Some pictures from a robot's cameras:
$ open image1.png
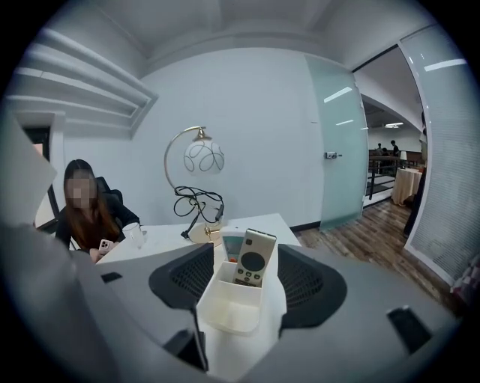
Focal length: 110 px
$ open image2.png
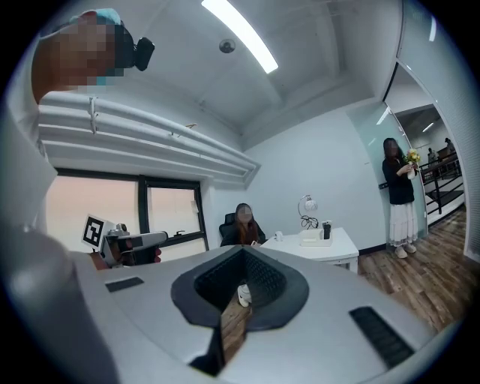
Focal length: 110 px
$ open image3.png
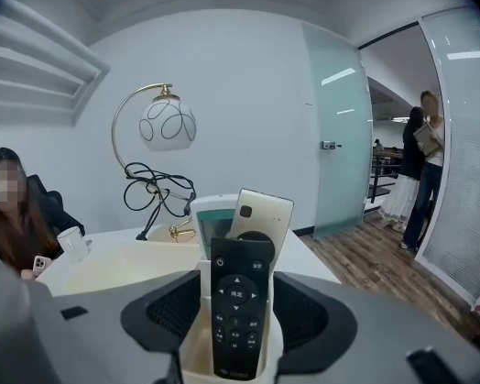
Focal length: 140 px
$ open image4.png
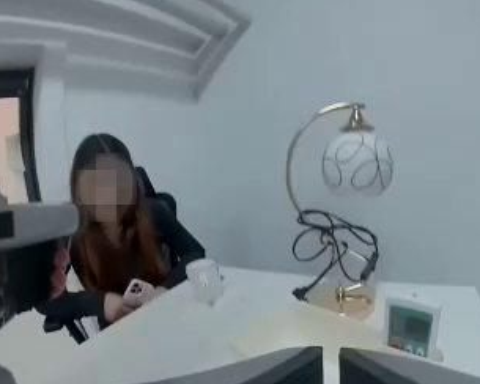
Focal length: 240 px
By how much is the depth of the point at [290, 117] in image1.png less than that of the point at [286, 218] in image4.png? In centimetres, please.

41.4 centimetres

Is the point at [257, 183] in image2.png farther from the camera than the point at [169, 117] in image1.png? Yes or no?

Yes

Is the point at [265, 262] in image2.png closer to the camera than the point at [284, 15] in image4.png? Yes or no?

Yes

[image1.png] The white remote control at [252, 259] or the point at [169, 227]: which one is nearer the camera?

The white remote control at [252, 259]

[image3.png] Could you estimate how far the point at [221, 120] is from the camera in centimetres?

104.7 centimetres

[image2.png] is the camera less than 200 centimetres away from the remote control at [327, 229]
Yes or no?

Yes

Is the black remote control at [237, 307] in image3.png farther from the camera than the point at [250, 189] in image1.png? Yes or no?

No

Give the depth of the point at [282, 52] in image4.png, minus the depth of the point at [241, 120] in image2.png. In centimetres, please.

-123.7 centimetres

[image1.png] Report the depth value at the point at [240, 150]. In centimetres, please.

112.7 centimetres

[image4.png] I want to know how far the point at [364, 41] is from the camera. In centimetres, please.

104.0 centimetres

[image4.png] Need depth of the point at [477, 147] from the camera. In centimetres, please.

74.1 centimetres

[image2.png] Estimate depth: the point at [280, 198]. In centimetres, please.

204.2 centimetres

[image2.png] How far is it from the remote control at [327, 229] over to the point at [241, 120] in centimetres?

287.1 centimetres

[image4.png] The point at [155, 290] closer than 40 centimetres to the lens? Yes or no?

No

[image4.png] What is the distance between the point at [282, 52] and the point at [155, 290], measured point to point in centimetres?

136.3 centimetres

